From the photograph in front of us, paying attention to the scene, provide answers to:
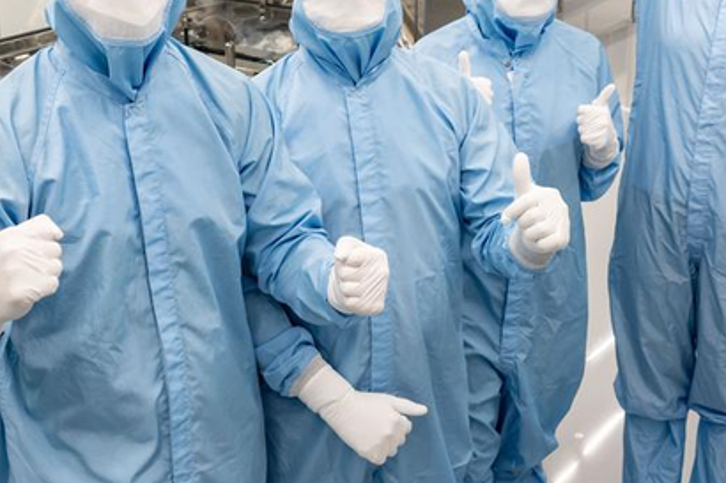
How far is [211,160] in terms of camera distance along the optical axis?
139 centimetres

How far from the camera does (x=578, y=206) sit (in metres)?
2.01

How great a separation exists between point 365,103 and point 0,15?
0.94 meters

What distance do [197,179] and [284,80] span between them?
1.12 feet

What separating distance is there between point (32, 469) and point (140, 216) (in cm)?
33

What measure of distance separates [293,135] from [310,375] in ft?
1.14

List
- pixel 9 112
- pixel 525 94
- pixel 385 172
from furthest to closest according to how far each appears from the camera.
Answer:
1. pixel 525 94
2. pixel 385 172
3. pixel 9 112

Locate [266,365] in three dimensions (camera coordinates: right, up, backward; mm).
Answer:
(-132, -168, -1541)

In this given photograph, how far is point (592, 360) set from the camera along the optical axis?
3.19m

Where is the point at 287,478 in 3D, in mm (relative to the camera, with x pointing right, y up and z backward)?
(-108, -336, -1618)

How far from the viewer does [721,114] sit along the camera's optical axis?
194 cm

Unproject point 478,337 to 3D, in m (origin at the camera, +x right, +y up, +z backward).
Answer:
(0.19, -0.16, -1.87)

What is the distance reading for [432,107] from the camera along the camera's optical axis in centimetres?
164

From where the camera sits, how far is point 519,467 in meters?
2.11

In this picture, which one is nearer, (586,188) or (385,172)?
(385,172)

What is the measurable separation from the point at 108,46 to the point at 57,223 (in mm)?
217

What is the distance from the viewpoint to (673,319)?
209 cm

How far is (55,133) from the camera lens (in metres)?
1.30

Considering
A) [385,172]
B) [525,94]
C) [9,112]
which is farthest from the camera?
[525,94]

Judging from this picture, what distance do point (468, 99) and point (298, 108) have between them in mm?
273

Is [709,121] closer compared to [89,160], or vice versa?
[89,160]

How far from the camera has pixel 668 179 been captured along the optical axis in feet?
6.58

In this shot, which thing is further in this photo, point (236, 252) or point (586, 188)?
point (586, 188)
